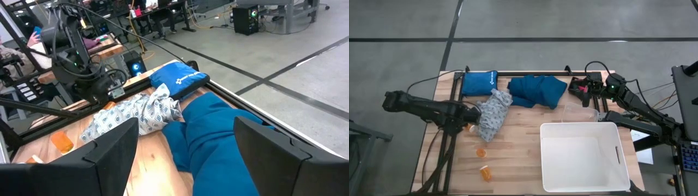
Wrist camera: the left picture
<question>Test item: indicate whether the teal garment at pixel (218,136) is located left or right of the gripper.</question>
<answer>I'm going with right.</answer>
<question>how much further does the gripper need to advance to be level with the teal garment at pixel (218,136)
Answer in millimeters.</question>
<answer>Around 201 mm to go.</answer>
